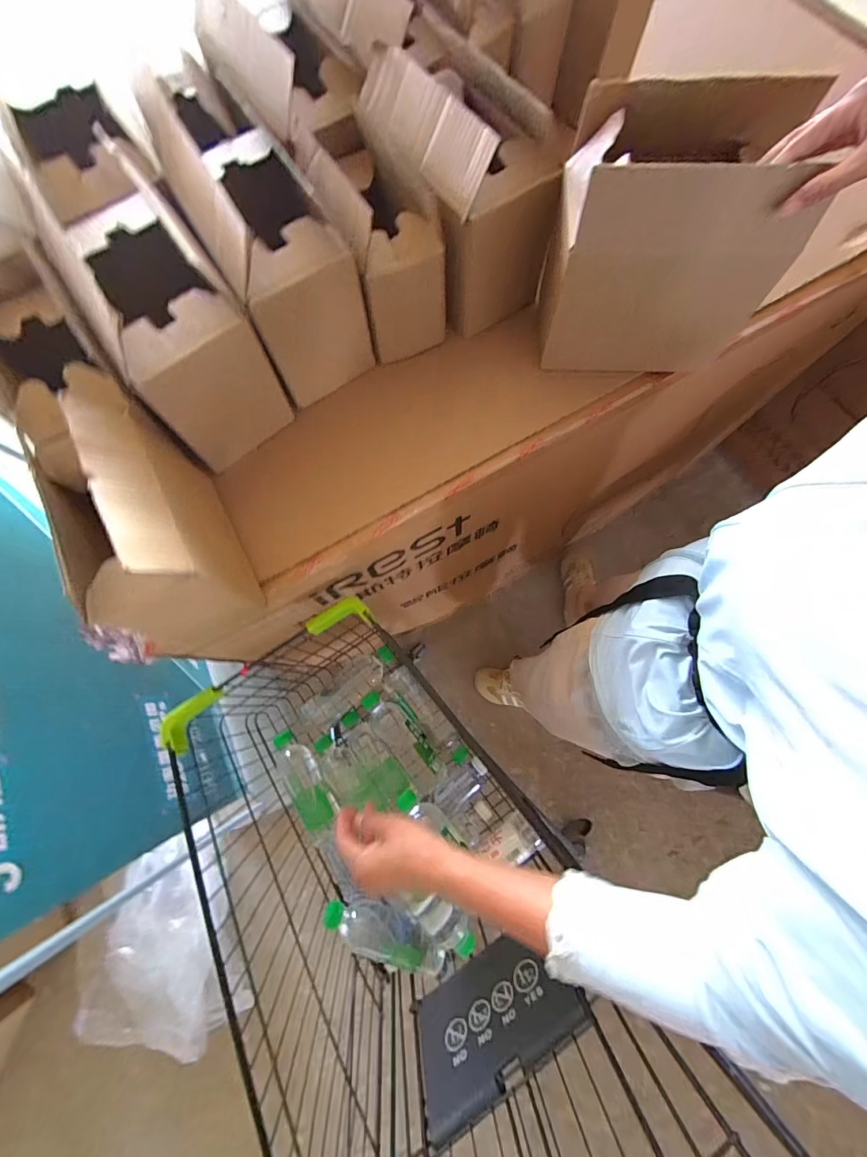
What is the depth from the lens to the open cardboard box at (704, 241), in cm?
45.6
